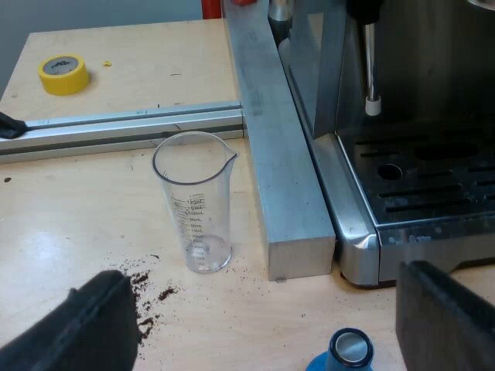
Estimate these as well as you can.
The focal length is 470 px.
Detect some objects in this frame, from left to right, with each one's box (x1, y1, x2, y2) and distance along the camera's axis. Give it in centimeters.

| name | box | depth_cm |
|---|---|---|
| aluminum rail | [0, 101, 243, 163] | 48.3 |
| yellow tape roll | [38, 54, 89, 96] | 55.9 |
| clear plastic measuring cup | [152, 131, 238, 273] | 35.7 |
| silver espresso machine | [278, 0, 495, 286] | 40.3 |
| blue cylindrical object | [306, 328, 374, 371] | 27.4 |

